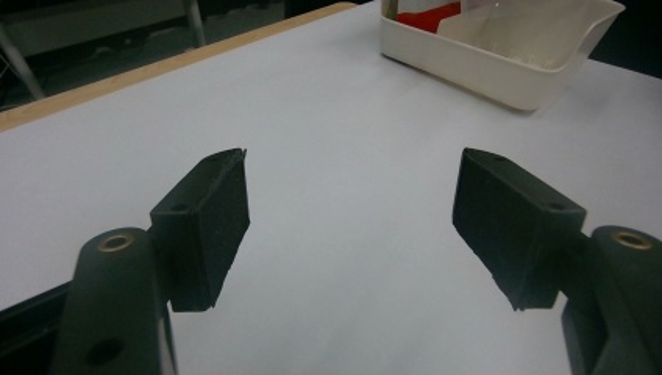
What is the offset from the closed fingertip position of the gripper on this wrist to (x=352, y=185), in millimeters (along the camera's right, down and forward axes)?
(12, 2, 166)

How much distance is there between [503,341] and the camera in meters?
0.189

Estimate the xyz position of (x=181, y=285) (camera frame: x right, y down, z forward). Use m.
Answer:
(-0.034, 0.022, 0.077)

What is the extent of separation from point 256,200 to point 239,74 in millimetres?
210

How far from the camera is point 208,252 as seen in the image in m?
0.078

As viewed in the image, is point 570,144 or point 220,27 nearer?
point 570,144

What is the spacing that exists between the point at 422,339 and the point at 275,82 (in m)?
0.311

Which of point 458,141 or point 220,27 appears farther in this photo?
point 220,27

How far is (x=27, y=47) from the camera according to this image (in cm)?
125.5

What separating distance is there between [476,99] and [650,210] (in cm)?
18.9

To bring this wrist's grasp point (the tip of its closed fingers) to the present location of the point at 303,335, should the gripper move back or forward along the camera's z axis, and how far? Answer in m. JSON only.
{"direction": "forward", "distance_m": 0.078}

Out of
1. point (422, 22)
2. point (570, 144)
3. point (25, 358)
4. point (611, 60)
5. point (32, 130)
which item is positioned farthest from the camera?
point (611, 60)

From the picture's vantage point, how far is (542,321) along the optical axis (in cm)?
20.0

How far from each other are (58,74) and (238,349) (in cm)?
207.8

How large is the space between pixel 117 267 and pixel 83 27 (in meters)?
1.765

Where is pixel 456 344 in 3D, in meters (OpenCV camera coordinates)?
(0.070, 0.087, 0.187)

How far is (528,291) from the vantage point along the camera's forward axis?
8.0 centimetres

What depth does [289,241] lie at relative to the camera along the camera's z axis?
0.231m

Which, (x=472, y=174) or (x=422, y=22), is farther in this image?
(x=422, y=22)

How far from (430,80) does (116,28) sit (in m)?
1.609

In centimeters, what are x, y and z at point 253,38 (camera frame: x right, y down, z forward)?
(-11.5, -22.2, 50.1)

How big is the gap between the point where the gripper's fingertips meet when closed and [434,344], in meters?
0.131

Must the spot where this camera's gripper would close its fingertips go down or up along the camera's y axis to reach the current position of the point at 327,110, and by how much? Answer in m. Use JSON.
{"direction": "up", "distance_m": 0.076}

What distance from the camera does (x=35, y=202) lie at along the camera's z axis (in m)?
0.242

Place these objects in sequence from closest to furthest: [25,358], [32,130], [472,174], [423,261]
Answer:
[25,358] → [472,174] → [423,261] → [32,130]

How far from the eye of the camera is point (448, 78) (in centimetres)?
39.8

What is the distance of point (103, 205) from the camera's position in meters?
0.243
